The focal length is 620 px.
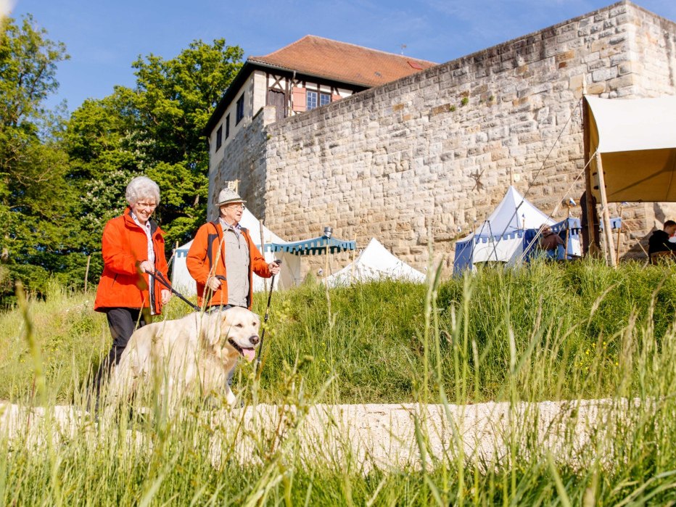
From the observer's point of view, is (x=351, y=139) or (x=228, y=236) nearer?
(x=228, y=236)

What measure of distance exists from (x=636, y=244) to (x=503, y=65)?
476 cm

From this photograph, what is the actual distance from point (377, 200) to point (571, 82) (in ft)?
17.4

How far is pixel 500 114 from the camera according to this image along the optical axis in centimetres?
1325

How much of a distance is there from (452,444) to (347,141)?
593 inches

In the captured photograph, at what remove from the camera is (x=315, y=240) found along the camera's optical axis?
1405 cm

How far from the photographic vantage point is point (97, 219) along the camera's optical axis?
82.9 ft

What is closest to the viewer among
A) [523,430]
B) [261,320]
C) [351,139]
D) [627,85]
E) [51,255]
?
[523,430]

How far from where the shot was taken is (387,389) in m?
4.51

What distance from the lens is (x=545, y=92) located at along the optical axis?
1256 cm

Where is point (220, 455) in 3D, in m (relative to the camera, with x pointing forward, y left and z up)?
(1.80, 0.34, -0.59)

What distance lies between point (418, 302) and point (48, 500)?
4.68 m

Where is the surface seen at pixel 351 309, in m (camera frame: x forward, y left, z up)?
(5.97, -0.13, -0.53)

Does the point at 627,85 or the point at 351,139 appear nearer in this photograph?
the point at 627,85

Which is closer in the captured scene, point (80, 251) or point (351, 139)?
point (351, 139)

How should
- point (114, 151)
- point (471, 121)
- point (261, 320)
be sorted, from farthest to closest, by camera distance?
point (114, 151)
point (471, 121)
point (261, 320)

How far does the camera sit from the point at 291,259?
1611 cm

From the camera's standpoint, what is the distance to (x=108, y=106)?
3033 centimetres

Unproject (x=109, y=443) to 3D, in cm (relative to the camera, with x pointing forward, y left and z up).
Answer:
(193, 71, -59)

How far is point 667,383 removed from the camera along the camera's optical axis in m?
1.70

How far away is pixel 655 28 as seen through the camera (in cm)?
1198

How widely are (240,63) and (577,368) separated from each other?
1168 inches

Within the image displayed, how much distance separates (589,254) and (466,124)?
846 centimetres
